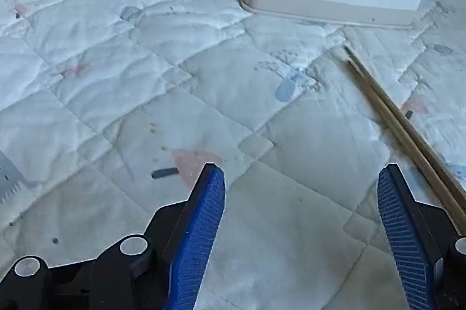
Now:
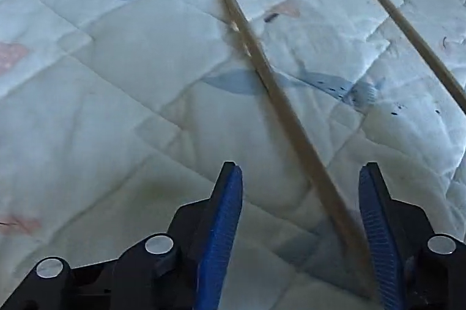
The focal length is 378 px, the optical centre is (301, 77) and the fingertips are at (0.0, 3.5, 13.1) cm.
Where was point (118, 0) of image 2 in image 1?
[280, 101]
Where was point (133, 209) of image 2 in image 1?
[365, 293]
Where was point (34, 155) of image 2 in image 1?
[269, 263]
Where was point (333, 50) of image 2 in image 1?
[460, 142]
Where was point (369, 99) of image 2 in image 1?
out of view
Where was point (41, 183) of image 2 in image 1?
[284, 286]
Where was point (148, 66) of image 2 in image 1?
[335, 170]
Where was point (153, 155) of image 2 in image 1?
[364, 248]
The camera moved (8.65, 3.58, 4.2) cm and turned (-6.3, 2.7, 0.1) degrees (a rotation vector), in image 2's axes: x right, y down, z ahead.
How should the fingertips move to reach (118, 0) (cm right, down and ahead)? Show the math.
Same point in image 1: (280, 101)
Lens distortion: too large to triangulate
Estimated depth ≈ 20.9 cm
Right of the camera ≈ -11.2 cm
Down from the camera ≈ -4.8 cm
From the fingertips = (right, down, depth) - fingertips = (-11.2, -4.8, 20.9) - (0.0, 3.5, 13.1) = (-11.2, -8.3, 7.8) cm
Would closing now pinch that exact spot? no
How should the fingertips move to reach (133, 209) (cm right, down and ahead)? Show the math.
Same point in image 1: (365, 293)
Lens distortion: too large to triangulate
Estimated depth ≈ 12.5 cm
Right of the camera ≈ -6.2 cm
Down from the camera ≈ 4.9 cm
From the fingertips = (right, down, depth) - fingertips = (-6.2, 4.9, 12.5) - (0.0, 3.5, 13.1) = (-6.2, 1.4, -0.6) cm
Would closing now pinch that exact spot? no
